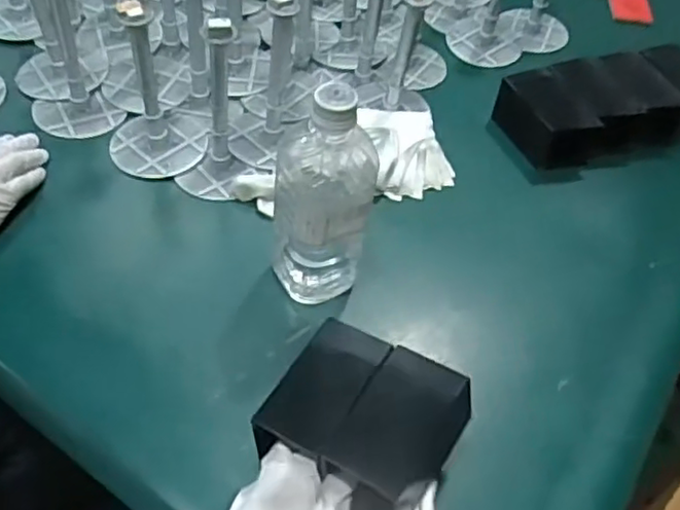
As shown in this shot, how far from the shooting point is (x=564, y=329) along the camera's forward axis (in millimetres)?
598

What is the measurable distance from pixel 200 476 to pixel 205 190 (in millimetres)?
280

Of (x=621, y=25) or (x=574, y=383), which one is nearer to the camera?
(x=574, y=383)

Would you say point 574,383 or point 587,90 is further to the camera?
point 587,90

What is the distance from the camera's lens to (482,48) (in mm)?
839

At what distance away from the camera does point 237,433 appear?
482 millimetres

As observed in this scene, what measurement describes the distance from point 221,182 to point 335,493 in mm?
334

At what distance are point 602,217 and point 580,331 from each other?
14.4 cm

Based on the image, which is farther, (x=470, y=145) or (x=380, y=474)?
(x=470, y=145)

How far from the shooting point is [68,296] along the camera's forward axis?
56.9 cm

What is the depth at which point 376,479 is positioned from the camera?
430mm

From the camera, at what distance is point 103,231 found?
61.9 cm

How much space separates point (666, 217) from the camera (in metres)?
0.678

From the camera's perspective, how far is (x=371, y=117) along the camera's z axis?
28.10 inches

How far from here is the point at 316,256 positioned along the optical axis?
0.563 meters

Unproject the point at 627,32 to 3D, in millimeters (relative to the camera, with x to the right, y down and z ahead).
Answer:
(389, -302, 916)

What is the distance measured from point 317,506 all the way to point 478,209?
1.201 feet

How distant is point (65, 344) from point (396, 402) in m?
0.277

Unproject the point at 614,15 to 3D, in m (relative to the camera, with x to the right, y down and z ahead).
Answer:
(0.378, -0.329, 0.930)

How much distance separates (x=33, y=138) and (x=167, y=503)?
38.9cm

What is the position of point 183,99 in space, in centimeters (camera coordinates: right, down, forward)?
(-16.9, -16.8, 71.8)

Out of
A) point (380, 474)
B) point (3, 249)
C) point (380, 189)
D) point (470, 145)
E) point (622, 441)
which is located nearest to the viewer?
point (380, 474)

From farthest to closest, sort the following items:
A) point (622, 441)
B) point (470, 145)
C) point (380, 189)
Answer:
point (470, 145), point (380, 189), point (622, 441)
